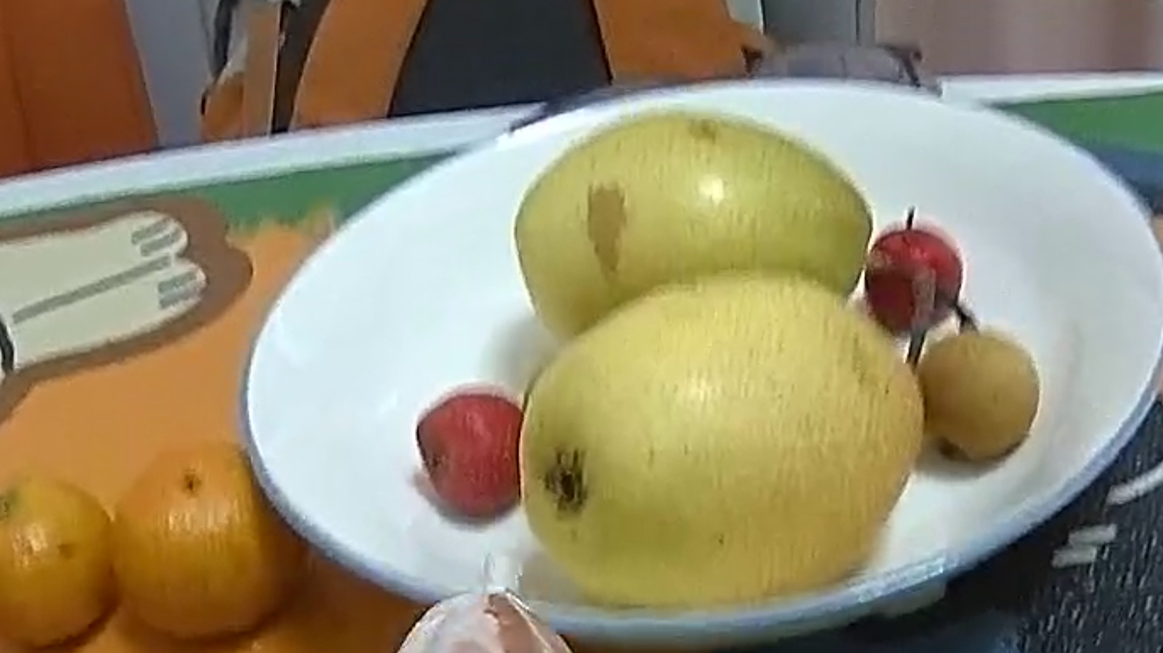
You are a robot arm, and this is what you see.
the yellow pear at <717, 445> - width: 0.071 meters
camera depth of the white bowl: 0.319 meters
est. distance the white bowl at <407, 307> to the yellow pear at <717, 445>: 0.138 meters
